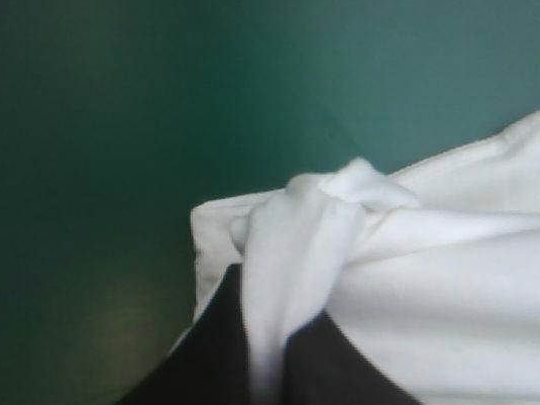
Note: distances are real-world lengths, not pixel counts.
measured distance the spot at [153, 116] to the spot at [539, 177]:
5.4 in
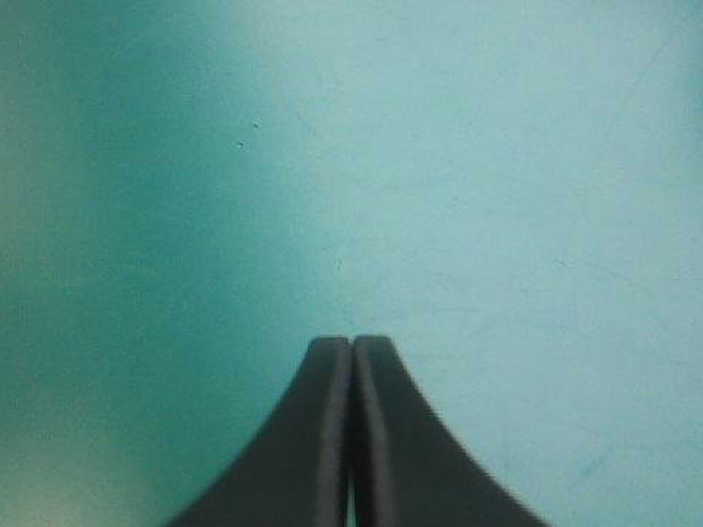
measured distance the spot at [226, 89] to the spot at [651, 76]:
9.2 in
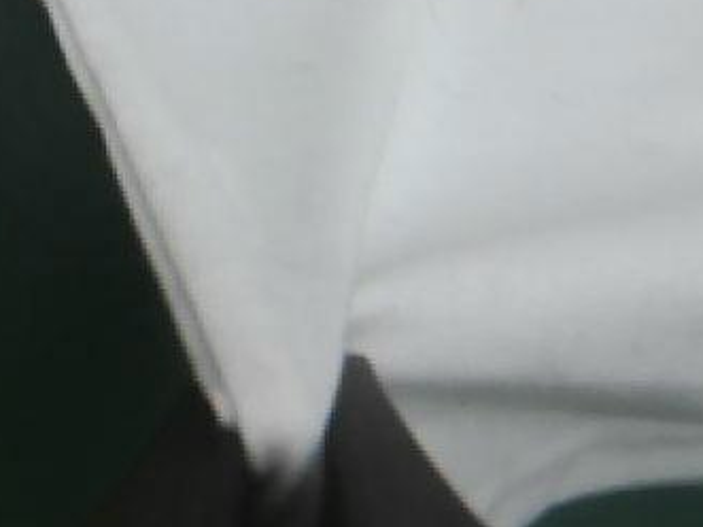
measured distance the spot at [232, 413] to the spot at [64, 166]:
6.3 in
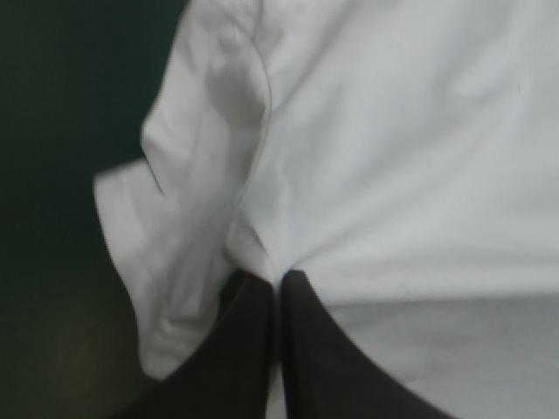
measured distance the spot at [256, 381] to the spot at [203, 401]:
0.4 in
